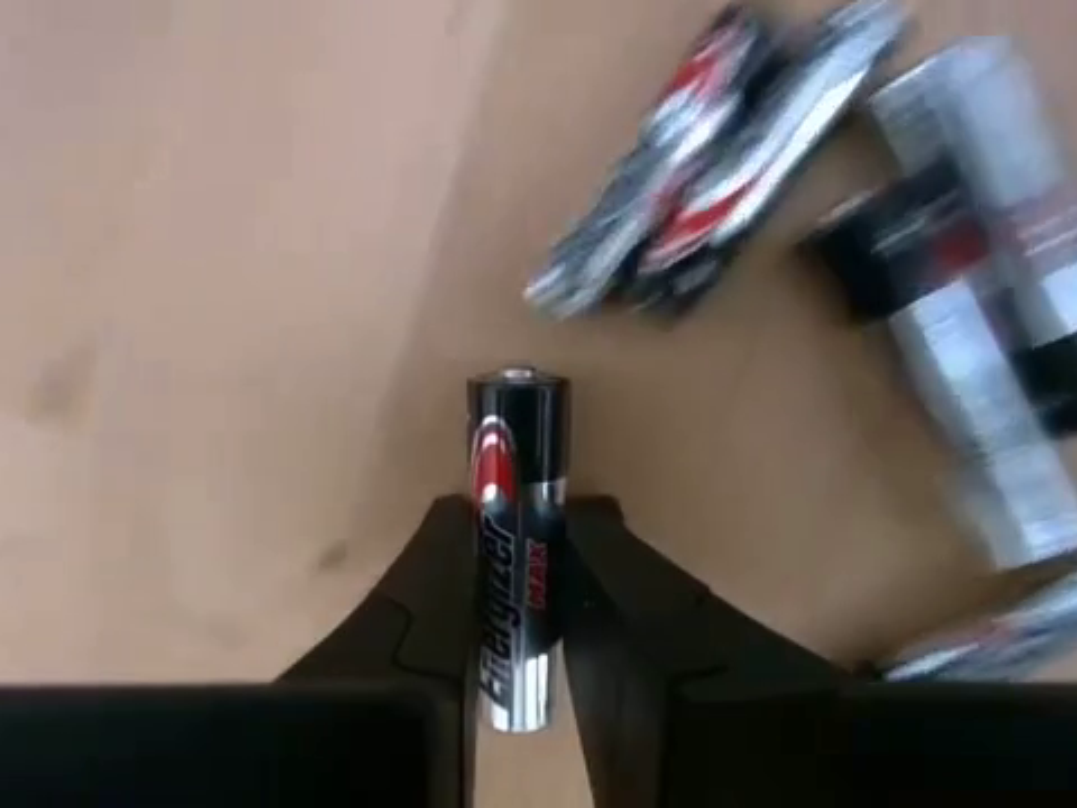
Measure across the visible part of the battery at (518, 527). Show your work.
Real size: about 4.9 cm
Opposite edges: (518, 366), (518, 732)
Size in pixels = 732 - 366 = 366 px
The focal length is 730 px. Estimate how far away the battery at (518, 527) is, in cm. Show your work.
Depth = focal length * real size / size in pixels = 730 * 4.9 / 366 = 9.8 cm
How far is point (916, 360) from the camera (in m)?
0.087
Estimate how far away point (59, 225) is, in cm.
9.9
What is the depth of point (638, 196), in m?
0.082
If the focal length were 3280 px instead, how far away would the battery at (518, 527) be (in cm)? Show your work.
Depth = focal length * real size / size in pixels = 3280 * 4.9 / 366 = 43.9 cm
